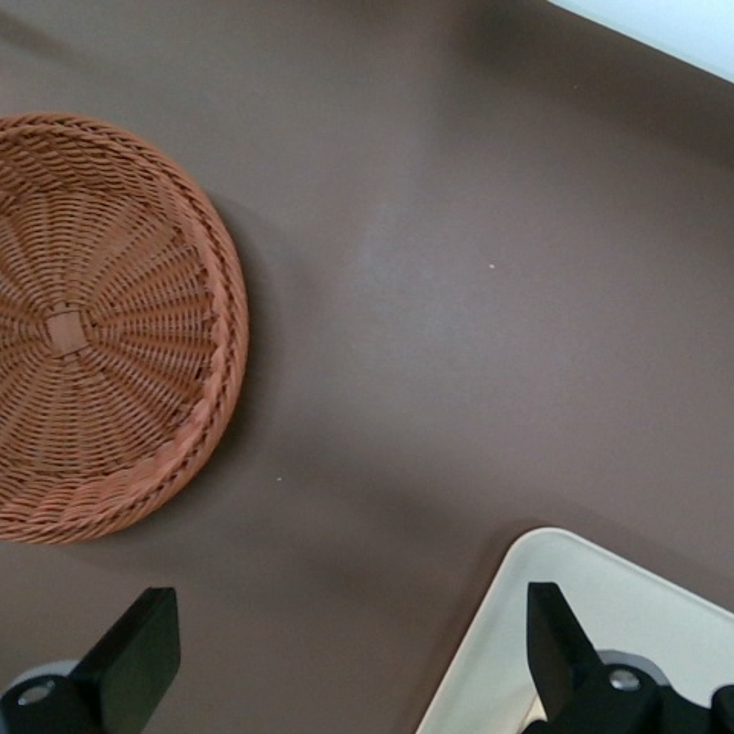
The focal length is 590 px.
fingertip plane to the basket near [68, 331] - 29 centimeters
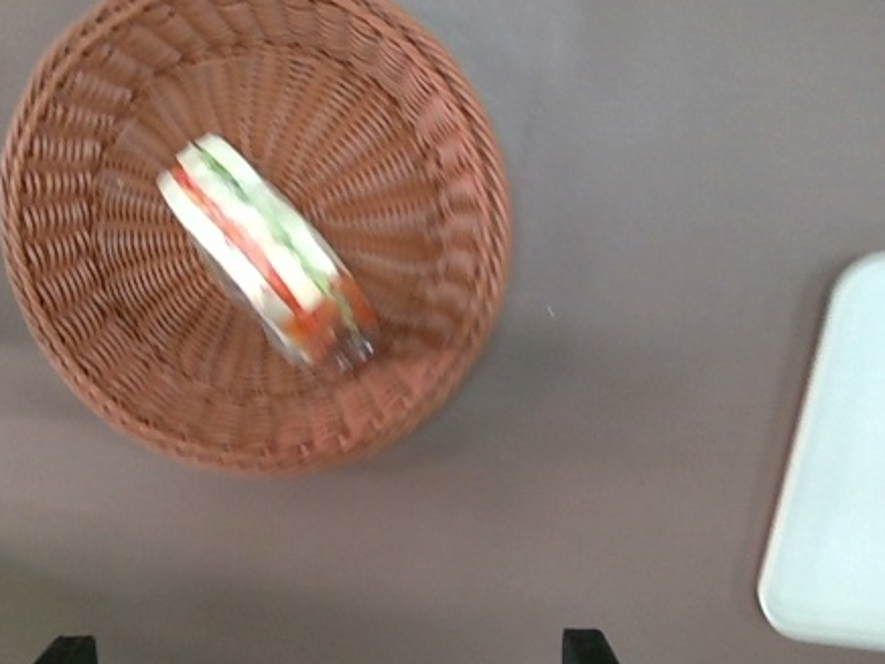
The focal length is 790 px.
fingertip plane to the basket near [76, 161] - 34 centimeters
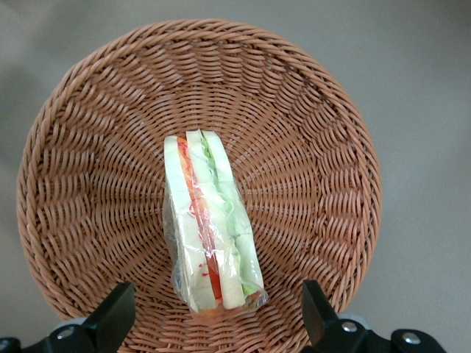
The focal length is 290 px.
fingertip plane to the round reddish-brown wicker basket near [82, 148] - 10 centimeters
